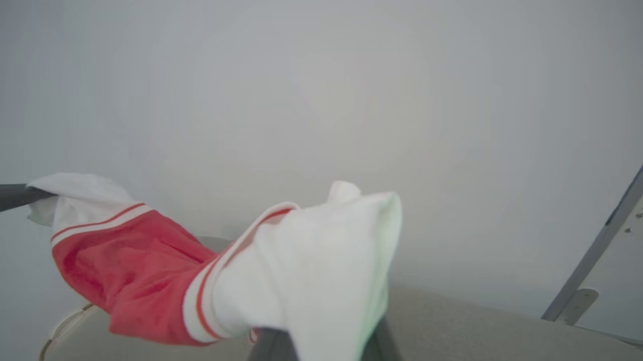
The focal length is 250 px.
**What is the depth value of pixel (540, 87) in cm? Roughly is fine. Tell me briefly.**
The estimated depth of pixel (540, 87) from the camera is 35 centimeters.

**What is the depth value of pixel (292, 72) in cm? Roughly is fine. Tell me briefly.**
The estimated depth of pixel (292, 72) from the camera is 49 centimeters.

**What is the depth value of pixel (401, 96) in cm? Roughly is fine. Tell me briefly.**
The estimated depth of pixel (401, 96) from the camera is 43 centimeters.

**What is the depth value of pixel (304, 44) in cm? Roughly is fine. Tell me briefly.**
The estimated depth of pixel (304, 44) from the camera is 45 centimeters.

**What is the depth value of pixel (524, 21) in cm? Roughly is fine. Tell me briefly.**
The estimated depth of pixel (524, 21) from the camera is 32 centimeters.

